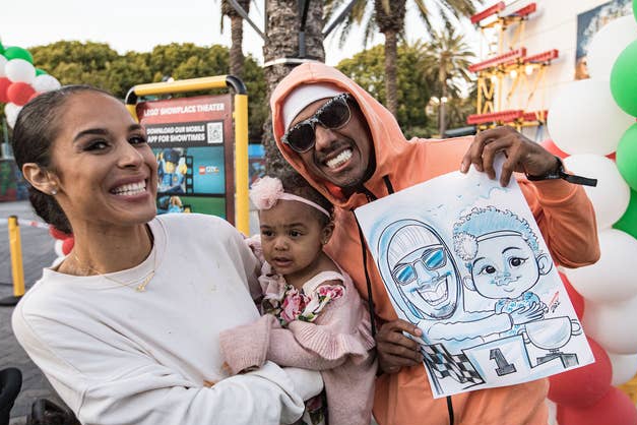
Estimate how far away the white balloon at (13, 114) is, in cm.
759.8
